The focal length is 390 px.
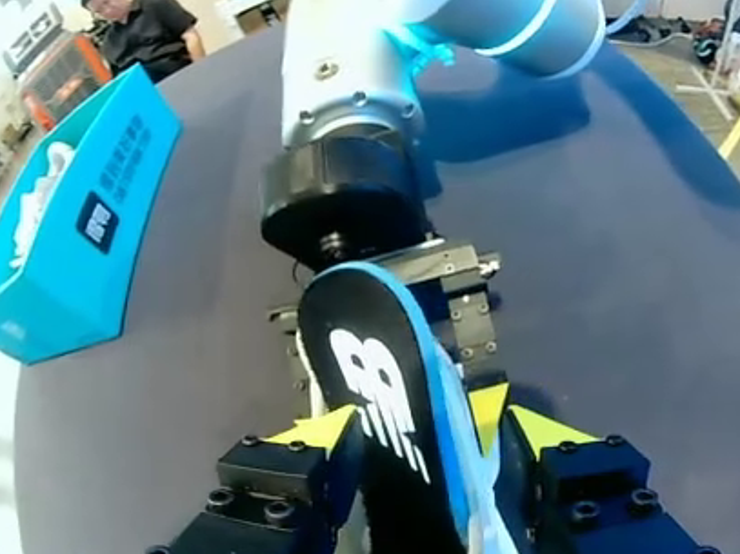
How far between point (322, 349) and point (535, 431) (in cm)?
7.6

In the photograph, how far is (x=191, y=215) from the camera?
407mm

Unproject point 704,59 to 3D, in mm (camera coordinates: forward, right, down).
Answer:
(1244, 1781, -1223)

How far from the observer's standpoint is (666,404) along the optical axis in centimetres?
17.8

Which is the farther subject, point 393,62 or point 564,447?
point 393,62

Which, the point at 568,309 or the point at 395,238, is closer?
the point at 395,238

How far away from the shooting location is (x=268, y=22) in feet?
4.273

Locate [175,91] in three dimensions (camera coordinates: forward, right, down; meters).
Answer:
(0.658, -0.420, -0.370)

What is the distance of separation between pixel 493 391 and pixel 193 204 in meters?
0.390

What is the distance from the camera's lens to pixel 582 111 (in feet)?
1.028

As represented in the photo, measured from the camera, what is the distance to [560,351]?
0.221 metres

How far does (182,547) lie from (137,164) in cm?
50.3

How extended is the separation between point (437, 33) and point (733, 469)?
0.358m

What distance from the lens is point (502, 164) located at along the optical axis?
0.308 meters

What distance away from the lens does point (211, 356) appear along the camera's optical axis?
0.995 ft

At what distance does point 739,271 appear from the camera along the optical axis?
0.192 meters

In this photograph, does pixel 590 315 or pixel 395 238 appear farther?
pixel 590 315

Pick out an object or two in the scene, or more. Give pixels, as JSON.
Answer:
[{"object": "insole", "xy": [386, 455]}]
